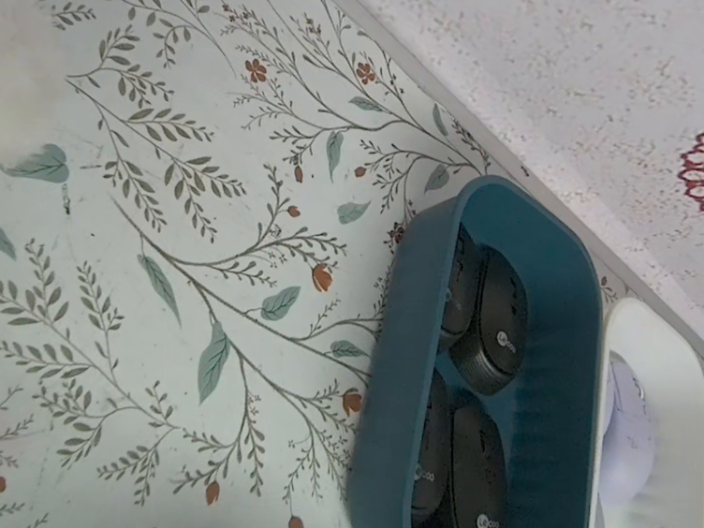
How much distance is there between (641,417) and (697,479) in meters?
0.07

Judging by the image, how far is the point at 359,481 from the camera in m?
0.37

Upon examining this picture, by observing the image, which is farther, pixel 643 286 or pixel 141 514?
pixel 643 286

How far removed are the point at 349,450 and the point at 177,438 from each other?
110 millimetres

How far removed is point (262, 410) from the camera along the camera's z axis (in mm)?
357

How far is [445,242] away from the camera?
385 millimetres

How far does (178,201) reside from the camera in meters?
0.34

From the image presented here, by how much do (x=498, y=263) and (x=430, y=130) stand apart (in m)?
0.11

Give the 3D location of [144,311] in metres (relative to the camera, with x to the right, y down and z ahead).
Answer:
(-0.107, 0.021, 0.323)

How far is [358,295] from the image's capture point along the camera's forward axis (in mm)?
409

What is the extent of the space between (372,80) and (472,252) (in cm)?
13.8

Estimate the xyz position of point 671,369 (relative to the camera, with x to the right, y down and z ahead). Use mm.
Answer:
(280, 85, 561)

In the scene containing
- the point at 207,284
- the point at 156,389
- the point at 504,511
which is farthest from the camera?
the point at 504,511

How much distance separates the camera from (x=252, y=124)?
14.83 inches

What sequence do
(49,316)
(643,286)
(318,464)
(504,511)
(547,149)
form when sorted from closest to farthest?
(49,316) < (318,464) < (504,511) < (547,149) < (643,286)

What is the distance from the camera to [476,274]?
45.4 cm

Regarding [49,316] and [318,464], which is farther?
[318,464]

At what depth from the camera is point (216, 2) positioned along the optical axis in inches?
14.65

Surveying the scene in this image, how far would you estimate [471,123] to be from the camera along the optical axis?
1.664ft

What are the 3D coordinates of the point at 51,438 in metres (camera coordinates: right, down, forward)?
(-0.136, 0.073, 0.289)

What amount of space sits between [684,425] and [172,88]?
49.4 centimetres

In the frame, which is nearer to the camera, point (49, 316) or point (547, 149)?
point (49, 316)

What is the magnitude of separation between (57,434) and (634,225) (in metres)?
0.55
